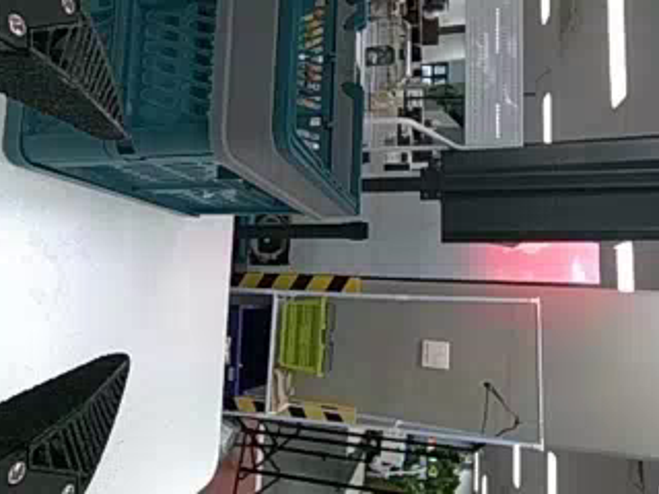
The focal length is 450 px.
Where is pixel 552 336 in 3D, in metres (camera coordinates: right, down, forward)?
(0.991, 0.400, 2.047)

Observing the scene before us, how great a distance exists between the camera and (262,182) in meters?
0.376

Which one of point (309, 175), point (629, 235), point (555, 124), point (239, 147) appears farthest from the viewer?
point (555, 124)

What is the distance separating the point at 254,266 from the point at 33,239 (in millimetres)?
2075

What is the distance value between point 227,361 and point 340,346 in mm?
657

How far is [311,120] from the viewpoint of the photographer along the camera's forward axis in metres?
0.617

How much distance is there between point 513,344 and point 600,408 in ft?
1.379

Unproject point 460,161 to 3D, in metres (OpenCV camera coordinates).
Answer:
(0.440, -0.290, 1.544)

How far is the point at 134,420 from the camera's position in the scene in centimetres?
53.9

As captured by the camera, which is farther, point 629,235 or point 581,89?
point 581,89

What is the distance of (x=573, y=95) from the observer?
192.88 inches

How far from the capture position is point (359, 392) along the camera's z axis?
7.206ft

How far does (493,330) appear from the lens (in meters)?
2.099

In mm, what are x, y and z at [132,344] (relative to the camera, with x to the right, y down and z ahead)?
(-239, 119, 529)

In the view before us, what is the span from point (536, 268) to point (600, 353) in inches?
17.21

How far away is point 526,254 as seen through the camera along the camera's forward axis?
6.990 ft

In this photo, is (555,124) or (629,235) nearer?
(629,235)

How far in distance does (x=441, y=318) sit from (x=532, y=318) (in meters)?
0.394

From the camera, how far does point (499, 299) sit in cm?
199.8

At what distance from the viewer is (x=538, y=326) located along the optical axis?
1.909 meters

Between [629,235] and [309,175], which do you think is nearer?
[309,175]

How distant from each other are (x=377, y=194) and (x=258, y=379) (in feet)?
3.557

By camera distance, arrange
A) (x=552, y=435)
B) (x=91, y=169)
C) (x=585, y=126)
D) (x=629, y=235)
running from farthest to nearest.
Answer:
(x=585, y=126) > (x=552, y=435) > (x=629, y=235) > (x=91, y=169)
